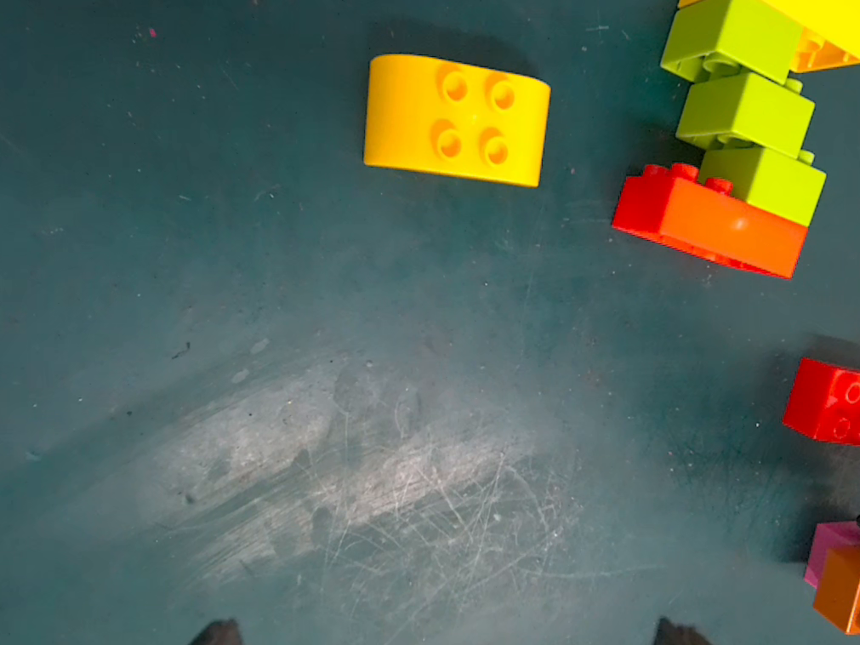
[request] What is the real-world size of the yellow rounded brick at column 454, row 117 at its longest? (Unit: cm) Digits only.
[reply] 5.9
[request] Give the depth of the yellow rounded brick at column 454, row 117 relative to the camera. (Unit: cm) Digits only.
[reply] 18.2
